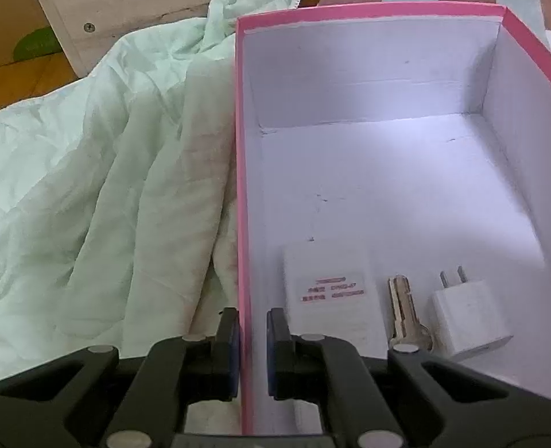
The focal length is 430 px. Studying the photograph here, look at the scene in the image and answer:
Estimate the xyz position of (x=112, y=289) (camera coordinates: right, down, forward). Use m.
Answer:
(-0.113, 0.045, 0.281)

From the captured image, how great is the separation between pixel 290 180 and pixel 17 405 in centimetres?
26.7

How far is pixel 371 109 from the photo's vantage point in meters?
0.33

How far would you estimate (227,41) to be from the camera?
40.4 cm

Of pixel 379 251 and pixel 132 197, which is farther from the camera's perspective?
pixel 132 197

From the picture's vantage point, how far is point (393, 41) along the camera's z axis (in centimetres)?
27.9

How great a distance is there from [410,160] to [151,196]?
0.20 metres

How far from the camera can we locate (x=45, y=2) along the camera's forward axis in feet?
1.29

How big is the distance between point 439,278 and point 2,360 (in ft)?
1.03

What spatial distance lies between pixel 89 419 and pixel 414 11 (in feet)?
0.96

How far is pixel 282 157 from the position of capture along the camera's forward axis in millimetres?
329

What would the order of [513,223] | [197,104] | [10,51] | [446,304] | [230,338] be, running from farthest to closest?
1. [10,51]
2. [197,104]
3. [513,223]
4. [446,304]
5. [230,338]

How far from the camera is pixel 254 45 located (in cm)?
27.9

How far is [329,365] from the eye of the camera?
8.9 centimetres

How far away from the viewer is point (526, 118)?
0.26 metres

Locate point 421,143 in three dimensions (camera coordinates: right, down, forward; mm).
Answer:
(116, -63, 323)

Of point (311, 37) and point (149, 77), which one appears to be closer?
point (311, 37)

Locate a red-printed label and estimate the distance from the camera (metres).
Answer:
(330,292), 0.246 metres
